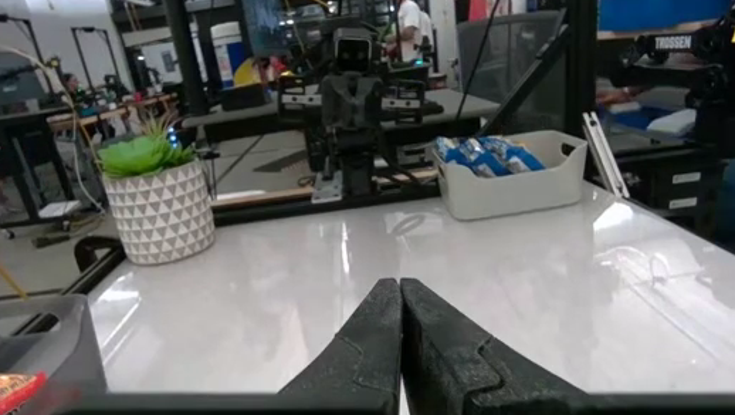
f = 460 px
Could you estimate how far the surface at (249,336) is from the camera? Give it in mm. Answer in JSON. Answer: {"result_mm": 436}
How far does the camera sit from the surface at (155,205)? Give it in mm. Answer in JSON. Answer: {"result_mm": 611}
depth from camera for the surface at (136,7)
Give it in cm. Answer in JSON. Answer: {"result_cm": 452.7}
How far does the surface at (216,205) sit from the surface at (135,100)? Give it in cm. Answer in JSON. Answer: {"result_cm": 421.9}
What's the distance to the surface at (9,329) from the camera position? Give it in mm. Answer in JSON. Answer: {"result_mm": 389}
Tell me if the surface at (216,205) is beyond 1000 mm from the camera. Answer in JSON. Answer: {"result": false}
